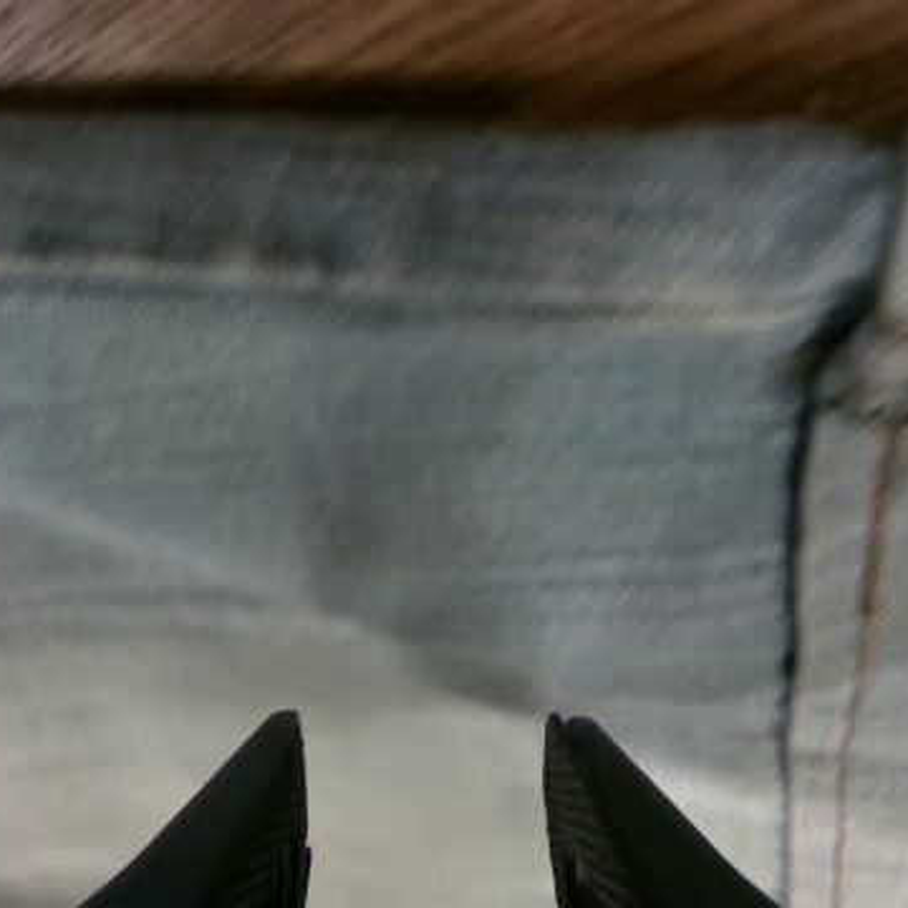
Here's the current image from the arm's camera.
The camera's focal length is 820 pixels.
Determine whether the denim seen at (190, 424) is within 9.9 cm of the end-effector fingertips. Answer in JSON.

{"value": true}

